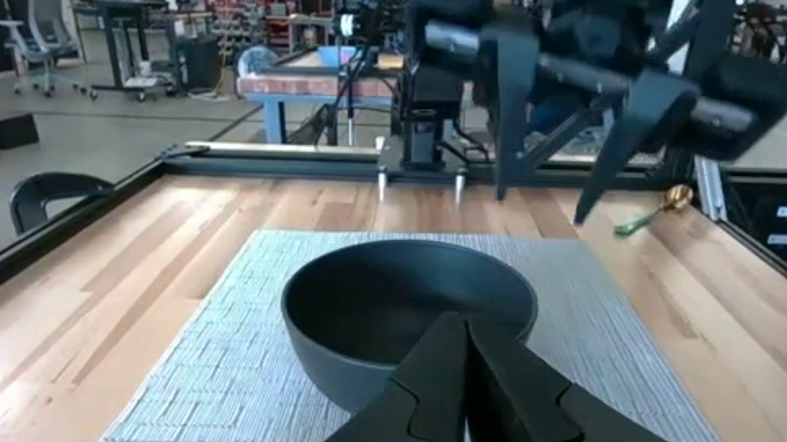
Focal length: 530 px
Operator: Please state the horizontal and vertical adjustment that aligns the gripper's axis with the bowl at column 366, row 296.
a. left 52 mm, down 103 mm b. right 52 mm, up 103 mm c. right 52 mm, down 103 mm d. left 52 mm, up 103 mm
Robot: a
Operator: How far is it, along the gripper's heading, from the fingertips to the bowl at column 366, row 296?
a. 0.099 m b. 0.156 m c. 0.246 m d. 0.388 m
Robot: c
